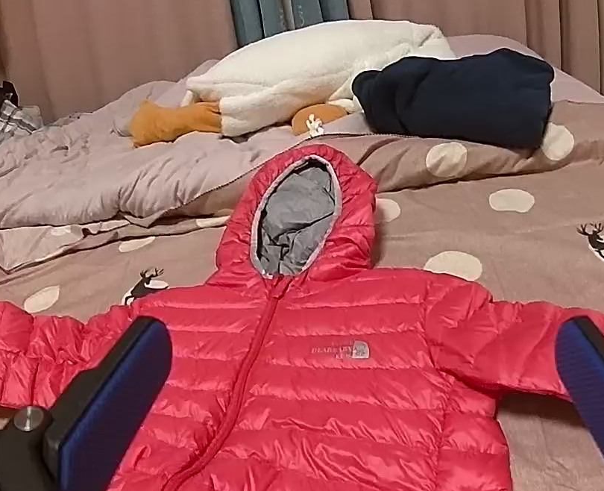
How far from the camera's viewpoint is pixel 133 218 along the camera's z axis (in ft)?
2.653

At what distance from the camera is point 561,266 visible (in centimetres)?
46.6

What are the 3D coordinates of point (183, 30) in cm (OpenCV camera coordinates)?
(-44.3, -74.1, 146.0)

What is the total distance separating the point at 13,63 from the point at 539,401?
206.5 centimetres

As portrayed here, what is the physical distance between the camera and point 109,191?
2.730 feet

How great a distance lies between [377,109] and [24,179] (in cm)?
87.7

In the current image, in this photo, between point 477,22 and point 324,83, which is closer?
point 324,83

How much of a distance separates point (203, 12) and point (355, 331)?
1381 millimetres

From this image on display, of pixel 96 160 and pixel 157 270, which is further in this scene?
pixel 96 160

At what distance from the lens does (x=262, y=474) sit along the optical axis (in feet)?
1.002

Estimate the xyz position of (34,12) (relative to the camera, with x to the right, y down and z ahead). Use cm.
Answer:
(-111.7, -86.9, 142.9)

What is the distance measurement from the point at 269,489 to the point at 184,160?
645 mm

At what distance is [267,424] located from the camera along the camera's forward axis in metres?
0.357

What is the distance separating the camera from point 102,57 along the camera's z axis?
1.529 meters

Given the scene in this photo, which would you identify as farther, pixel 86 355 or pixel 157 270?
pixel 157 270

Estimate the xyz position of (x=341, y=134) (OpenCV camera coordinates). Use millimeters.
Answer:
(65, -183, 738)

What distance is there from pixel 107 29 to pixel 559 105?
60.60 inches

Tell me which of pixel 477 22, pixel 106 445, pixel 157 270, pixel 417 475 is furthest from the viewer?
pixel 477 22

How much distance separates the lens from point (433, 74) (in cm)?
71.5

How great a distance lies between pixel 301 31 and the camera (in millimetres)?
927

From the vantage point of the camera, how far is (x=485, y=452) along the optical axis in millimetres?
289

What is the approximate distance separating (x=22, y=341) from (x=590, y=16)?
1807 millimetres

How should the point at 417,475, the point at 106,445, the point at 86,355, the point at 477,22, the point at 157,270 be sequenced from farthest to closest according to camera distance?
1. the point at 477,22
2. the point at 157,270
3. the point at 86,355
4. the point at 417,475
5. the point at 106,445
